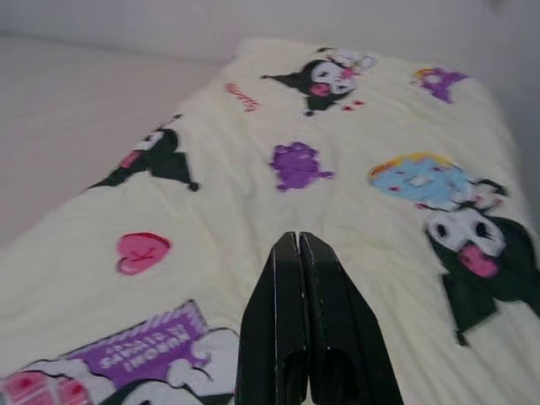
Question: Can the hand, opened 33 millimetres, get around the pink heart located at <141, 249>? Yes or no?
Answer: No.

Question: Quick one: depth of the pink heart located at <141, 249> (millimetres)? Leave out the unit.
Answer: 445

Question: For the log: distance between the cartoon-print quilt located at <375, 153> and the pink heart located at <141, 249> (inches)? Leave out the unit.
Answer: 15.5

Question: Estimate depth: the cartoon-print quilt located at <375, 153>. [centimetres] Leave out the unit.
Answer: 57.7

